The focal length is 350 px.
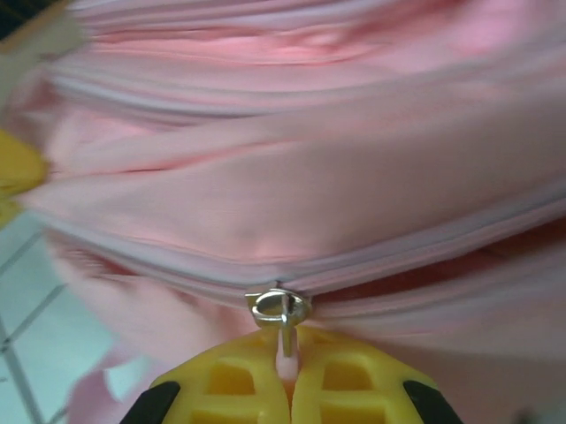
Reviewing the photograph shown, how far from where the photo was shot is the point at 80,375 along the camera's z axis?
21.6cm

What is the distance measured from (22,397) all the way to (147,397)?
0.772 feet

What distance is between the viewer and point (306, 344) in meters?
0.078

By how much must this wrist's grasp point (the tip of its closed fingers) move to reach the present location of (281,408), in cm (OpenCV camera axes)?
(-0.2, -0.3, -3.7)

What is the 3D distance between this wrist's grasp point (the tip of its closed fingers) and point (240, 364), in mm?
25

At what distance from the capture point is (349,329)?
8.4 centimetres

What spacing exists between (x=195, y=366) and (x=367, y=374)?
0.034 m

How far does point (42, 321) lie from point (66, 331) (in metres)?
0.034

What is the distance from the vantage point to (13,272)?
31.9 centimetres

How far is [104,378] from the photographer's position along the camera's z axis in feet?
0.640

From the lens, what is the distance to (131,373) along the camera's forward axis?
0.611 ft

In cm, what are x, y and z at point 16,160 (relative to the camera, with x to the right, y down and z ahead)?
(-11.0, -2.3, 14.2)

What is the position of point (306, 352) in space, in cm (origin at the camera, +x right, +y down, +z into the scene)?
(0.5, 2.9, 7.4)

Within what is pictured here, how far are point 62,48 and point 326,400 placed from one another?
0.671 m

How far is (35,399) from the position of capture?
0.717ft

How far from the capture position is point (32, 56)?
0.523 meters

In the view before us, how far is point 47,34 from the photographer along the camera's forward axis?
53.1 cm

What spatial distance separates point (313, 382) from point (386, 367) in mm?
15

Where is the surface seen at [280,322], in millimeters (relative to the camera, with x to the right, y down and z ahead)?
(0, 24, 77)
